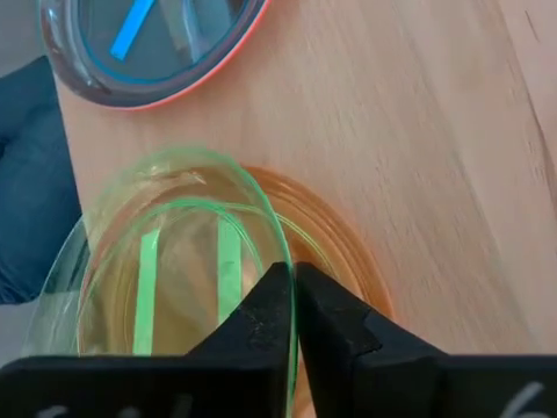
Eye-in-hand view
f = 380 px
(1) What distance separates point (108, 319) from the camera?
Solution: The estimated depth of point (108, 319) from the camera is 18.7 centimeters.
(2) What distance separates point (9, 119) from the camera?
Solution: The estimated depth of point (9, 119) from the camera is 48.7 centimeters.
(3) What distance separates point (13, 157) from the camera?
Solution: The estimated depth of point (13, 157) from the camera is 45.8 centimeters.
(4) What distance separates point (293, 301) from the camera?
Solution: The estimated depth of point (293, 301) from the camera is 8.5 centimeters.
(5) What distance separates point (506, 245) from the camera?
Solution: The estimated depth of point (506, 245) from the camera is 27.4 centimeters.
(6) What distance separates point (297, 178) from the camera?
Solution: The estimated depth of point (297, 178) from the camera is 16.9 centimeters.
